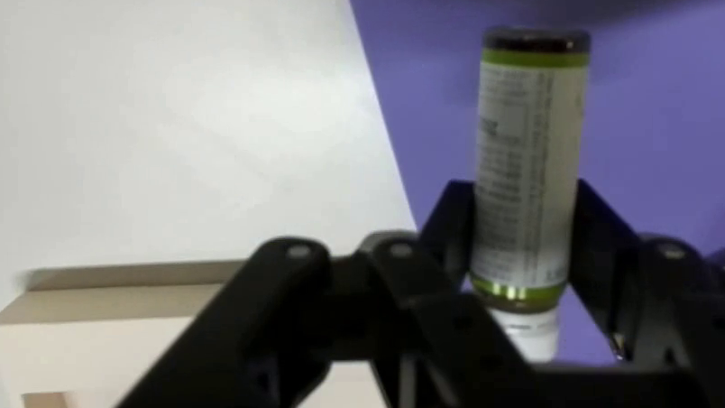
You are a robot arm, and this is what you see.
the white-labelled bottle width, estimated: 2.3cm
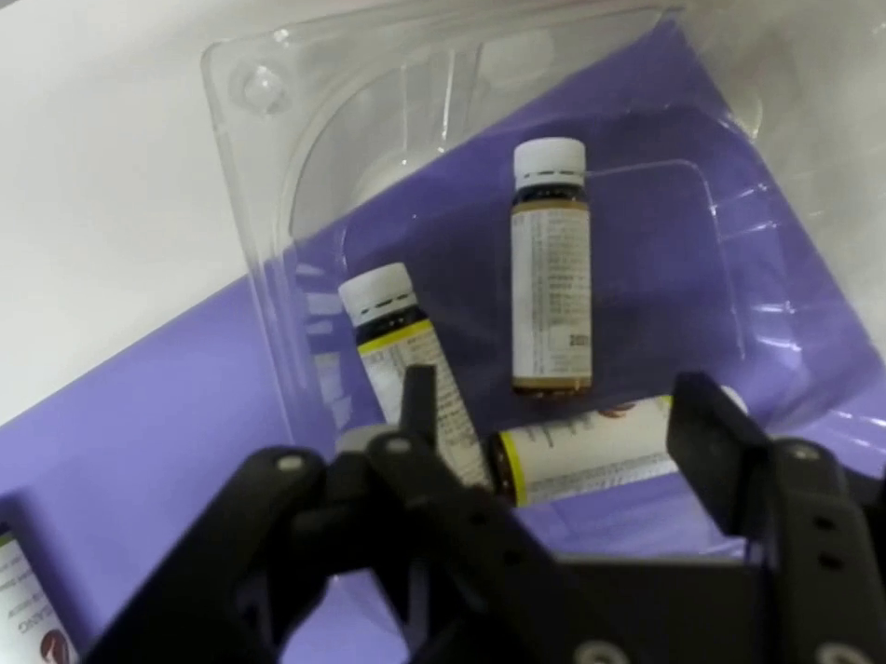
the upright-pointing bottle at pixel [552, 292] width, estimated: 2.4cm
